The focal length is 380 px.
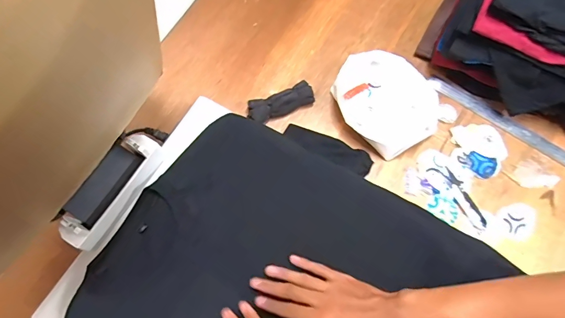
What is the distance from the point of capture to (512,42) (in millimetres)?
608

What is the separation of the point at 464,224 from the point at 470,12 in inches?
14.19

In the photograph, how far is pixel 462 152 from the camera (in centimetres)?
69.4

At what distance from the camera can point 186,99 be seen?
750mm

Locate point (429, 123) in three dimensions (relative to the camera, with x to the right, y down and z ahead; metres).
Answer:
(0.274, -0.067, 0.708)

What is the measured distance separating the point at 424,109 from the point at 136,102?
506 mm

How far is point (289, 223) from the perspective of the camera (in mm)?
559

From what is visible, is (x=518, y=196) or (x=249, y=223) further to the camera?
(x=518, y=196)

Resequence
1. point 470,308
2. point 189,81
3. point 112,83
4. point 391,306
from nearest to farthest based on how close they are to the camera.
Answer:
point 470,308
point 391,306
point 112,83
point 189,81

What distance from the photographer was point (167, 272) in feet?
1.703

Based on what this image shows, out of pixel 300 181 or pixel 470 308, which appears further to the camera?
pixel 300 181

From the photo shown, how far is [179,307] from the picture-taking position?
51.6 centimetres

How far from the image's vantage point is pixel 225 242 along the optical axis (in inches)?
21.32

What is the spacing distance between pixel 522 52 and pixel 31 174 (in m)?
0.754

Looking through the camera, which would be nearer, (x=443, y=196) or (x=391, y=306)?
(x=391, y=306)

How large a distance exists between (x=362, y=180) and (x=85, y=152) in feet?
1.329

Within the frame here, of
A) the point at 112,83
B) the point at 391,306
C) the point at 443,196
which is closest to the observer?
the point at 391,306

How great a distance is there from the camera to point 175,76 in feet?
2.489

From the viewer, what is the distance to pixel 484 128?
70.5 cm

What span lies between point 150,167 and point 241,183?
0.457 feet

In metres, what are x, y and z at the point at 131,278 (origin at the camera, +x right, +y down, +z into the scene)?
(-0.205, 0.163, 0.516)

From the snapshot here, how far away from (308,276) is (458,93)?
480 millimetres

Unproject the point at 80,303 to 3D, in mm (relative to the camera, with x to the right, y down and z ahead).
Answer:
(-272, 195, 512)
